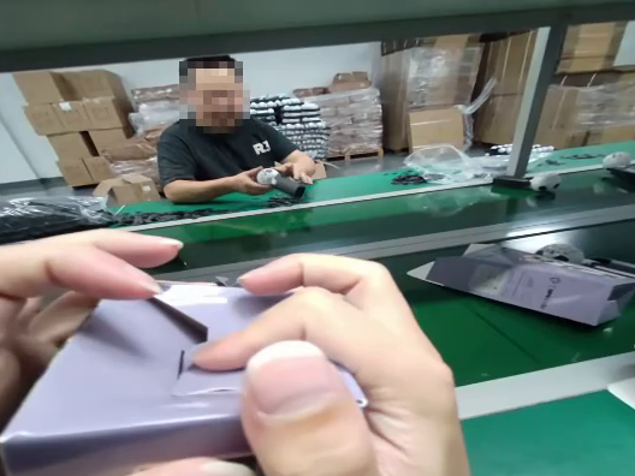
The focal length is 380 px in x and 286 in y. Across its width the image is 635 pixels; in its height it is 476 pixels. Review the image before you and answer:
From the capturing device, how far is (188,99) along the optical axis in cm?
117.8

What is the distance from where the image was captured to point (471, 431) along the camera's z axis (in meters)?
0.294

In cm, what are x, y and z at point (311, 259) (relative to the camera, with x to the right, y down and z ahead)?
(-0.2, 1.0, 12.5)

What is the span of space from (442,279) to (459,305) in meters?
0.069

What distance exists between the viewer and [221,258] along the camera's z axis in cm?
152.9

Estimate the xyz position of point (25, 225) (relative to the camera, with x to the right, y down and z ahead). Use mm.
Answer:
(-765, -42, 979)

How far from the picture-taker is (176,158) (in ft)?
4.093

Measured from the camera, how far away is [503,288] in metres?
0.493

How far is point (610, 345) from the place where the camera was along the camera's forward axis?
414 millimetres

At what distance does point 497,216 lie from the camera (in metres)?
1.266

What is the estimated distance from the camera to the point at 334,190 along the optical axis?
1.276 meters

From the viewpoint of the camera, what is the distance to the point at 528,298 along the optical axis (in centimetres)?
46.5

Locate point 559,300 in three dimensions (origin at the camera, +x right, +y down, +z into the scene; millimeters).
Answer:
(285, 98, 439)
